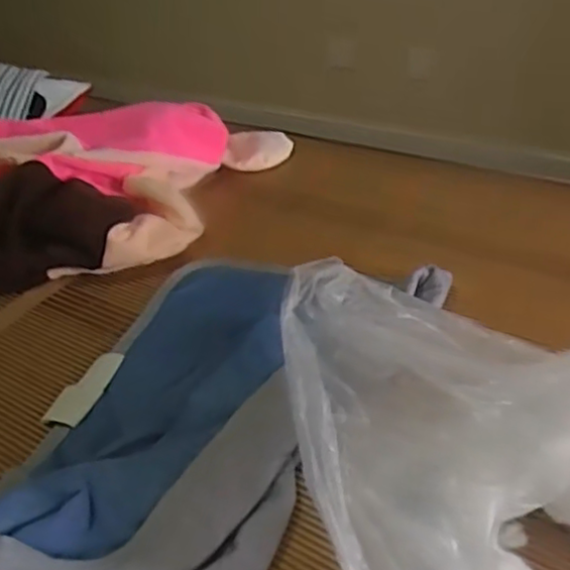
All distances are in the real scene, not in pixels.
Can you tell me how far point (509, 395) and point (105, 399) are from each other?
15.48 inches

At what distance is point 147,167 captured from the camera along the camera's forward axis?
0.946 meters

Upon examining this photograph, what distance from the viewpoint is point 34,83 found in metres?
1.147

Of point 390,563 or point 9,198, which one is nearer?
point 390,563

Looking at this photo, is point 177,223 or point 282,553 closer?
point 282,553

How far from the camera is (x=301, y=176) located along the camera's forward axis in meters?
1.015

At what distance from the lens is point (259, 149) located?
102.8cm

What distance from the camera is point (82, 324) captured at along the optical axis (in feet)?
2.826

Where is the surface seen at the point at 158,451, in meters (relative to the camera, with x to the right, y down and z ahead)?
(-0.104, 0.137, 0.556)

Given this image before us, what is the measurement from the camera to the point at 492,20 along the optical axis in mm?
2141

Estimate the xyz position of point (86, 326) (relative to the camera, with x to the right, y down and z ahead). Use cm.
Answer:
(-25.4, 5.3, 86.8)

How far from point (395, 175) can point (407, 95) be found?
1.518 metres

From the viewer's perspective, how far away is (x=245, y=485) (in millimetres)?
539

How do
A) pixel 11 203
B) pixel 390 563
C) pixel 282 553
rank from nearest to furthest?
1. pixel 390 563
2. pixel 282 553
3. pixel 11 203

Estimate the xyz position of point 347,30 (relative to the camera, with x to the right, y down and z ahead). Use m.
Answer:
(0.214, -0.882, 2.505)

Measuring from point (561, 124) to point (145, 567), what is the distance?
204.8 centimetres

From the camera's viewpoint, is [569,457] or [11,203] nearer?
[569,457]

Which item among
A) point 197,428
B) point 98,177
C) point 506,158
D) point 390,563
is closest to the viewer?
point 390,563

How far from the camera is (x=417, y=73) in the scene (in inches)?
94.32

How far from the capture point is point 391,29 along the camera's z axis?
95.73 inches

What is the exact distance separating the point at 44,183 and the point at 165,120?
8.39 inches

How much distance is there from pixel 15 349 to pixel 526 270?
588 millimetres

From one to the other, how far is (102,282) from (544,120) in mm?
1747
